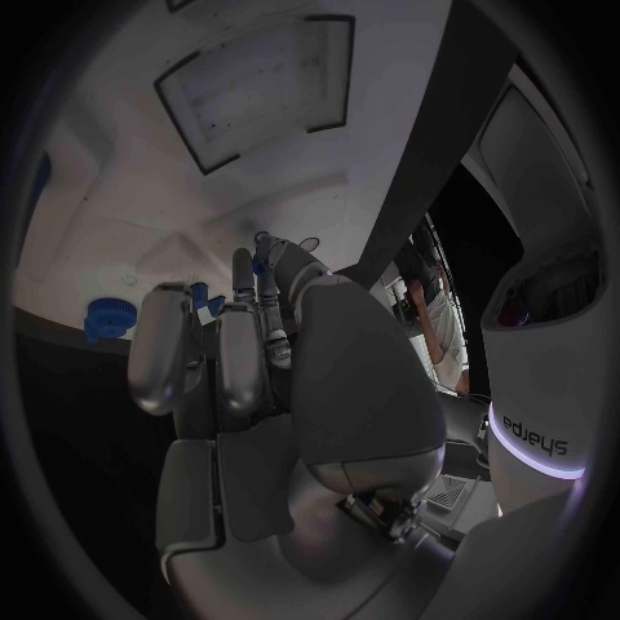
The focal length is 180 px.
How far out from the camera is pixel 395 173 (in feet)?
0.398

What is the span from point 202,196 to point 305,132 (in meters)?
0.068

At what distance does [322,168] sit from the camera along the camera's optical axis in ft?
0.326

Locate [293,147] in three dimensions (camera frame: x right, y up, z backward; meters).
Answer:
(-0.006, 0.073, -0.082)

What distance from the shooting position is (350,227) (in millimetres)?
175

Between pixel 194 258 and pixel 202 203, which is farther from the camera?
pixel 194 258

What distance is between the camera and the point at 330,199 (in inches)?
4.83

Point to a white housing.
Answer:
(549, 434)

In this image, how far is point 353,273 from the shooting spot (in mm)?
310

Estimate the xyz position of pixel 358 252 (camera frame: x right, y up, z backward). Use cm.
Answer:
(7.6, 6.5, -23.6)

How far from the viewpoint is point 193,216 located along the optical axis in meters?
0.094

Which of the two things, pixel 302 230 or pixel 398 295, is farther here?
pixel 398 295

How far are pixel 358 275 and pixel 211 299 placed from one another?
0.266m

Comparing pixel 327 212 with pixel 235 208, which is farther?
pixel 327 212

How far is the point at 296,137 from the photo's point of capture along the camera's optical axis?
6.3cm

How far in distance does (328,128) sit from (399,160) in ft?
0.286

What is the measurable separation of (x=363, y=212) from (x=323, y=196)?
0.196ft

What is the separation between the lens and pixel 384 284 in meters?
1.590
